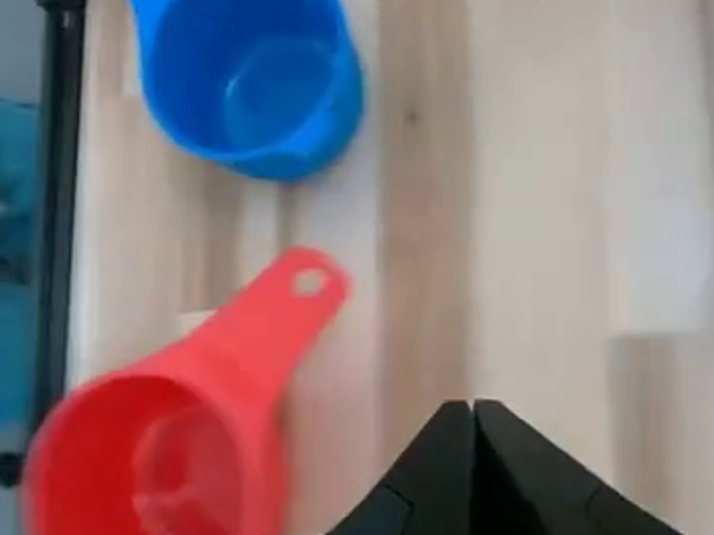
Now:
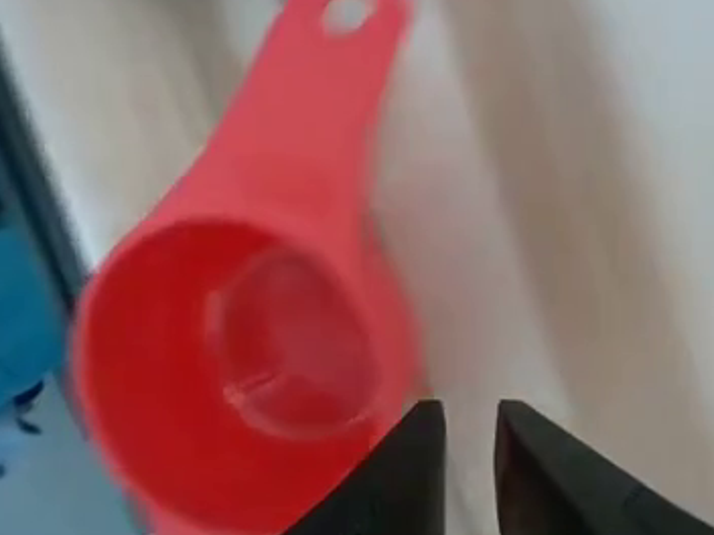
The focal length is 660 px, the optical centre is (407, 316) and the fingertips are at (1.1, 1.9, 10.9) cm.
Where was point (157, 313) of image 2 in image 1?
[108, 429]
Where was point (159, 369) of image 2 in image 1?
[93, 469]
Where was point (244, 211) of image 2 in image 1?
[195, 384]
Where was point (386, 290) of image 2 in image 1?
[276, 459]
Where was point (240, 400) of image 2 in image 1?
[143, 507]
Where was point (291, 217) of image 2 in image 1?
[225, 394]
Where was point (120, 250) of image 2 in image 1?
[100, 381]
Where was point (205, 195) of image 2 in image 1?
[172, 365]
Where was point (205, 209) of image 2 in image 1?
[170, 375]
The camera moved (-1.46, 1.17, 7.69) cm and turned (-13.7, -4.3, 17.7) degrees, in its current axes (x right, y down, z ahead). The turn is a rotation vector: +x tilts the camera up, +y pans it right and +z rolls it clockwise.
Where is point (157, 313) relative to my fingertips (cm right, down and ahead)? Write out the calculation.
Same point in image 1: (108, 429)
Lens distortion: small
With the camera's turn undone = (108, 429) rotated by (13.7, 4.3, -17.7) degrees = (194, 345)
Parallax in x = 194 - 157 = 37 px
Pixels from centre = 194 - 407 = -213 px
Depth = (focal length × move right - pixels from centre × move ahead) / parallax = (660 × (-1.46) - (-213) × 7.69) / 37 = (-963.6 - (-1637.97)) / 37 = 674.37 / 37 = 18.2 cm
Right of the camera = (x - centre x) × depth / focal length = (157 - 407) × 18.2 / 660 = -6.9 cm
Down from the camera = (y - centre y) × depth / focal length = (313 - 316) × 18.2 / 660 = -0.1 cm
Offset = (right, down, depth) - fingertips = (-6.9, -0.1, 18.2) - (1.1, 1.9, 10.9) = (-8.0, -2.0, 7.3) cm
If I closed now, would that point be between the fingertips? no
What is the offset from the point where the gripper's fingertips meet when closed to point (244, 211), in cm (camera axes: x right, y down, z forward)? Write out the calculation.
Same point in image 1: (195, 384)
Lens distortion: small
With the camera's turn undone = (195, 384) rotated by (13.7, 4.3, -17.7) degrees = (255, 281)
Parallax in y = 281 - 211 = 70 px
Pixels from centre = 281 - 316 = -35 px
Depth = (focal length × move down - pixels from centre × move ahead) / parallax = (660 × 1.17 - (-35) × 7.69) / 70 = (772.2 - (-269.15)) / 70 = 1041.35 / 70 = 14.9 cm
Right of the camera = (x - centre x) × depth / focal length = (244 - 407) × 14.9 / 660 = -3.7 cm
Down from the camera = (y - centre y) × depth / focal length = (211 - 316) × 14.9 / 660 = -2.4 cm
Offset = (right, down, depth) - fingertips = (-3.7, -2.4, 14.9) - (1.1, 1.9, 10.9) = (-4.8, -4.3, 4.0) cm
If I closed now, would that point be between the fingertips? no
